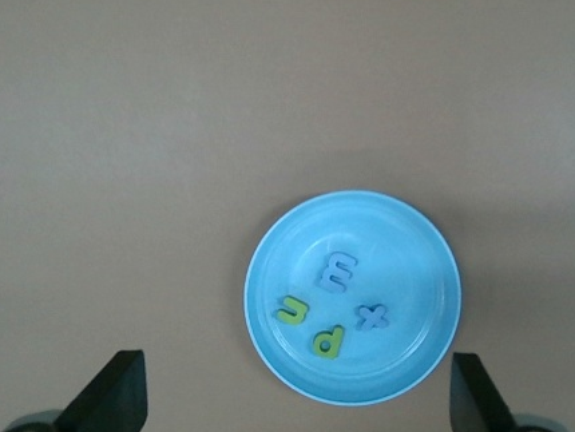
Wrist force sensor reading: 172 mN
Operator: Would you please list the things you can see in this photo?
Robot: A blue plate, four foam-like letter shapes, two dark gripper fingers
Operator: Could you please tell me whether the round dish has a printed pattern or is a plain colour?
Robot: The dish is a plain, solid blue with no printed pattern.
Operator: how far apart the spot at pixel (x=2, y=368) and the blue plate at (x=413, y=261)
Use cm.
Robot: 40.5 centimetres
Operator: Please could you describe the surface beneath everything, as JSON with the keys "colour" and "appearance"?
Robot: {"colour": "greyish beige", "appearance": "plain and smooth"}
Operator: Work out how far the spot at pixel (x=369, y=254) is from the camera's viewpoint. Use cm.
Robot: 49.3 centimetres
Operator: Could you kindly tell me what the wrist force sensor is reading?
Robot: 172 mN
